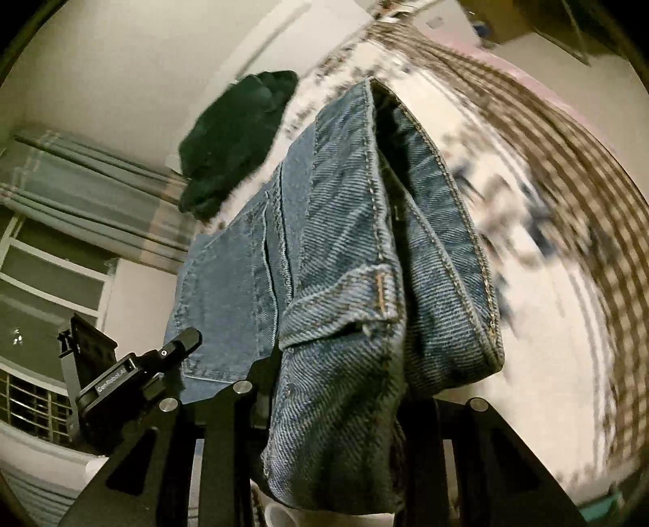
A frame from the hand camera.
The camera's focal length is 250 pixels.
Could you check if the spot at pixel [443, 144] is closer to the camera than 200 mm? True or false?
False

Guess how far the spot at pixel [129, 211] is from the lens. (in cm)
157.6

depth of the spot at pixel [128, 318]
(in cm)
135.8

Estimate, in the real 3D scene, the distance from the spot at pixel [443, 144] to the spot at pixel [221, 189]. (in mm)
1224

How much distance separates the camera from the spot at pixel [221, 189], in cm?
129.1

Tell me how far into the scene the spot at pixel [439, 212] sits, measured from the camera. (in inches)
3.7

